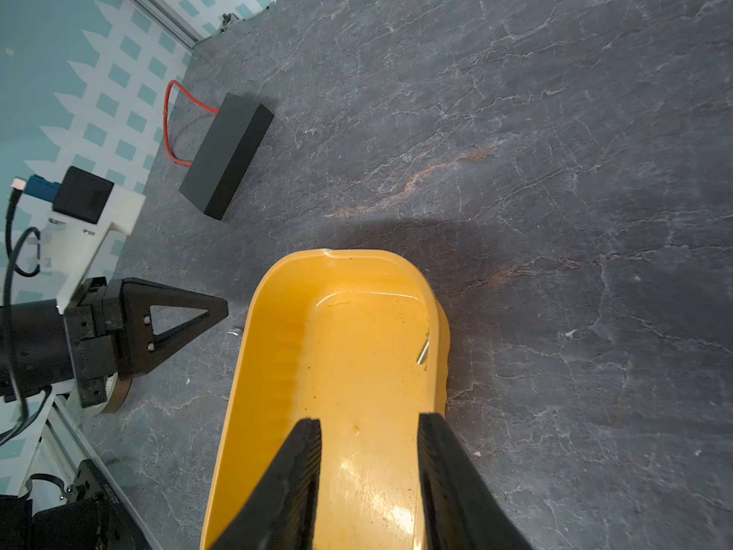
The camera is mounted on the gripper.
(1) What is the two-direction offset between the gripper axis and the black box seen at x=243, y=119? In cm, please. No need to be exact. Leave out the unit. Positive means right and down.
Solution: -18, -7
(2) If the gripper moves 20 centimetres in the direction it points, is it still short of the black box seen at x=243, y=119, or not?
Solution: Yes.
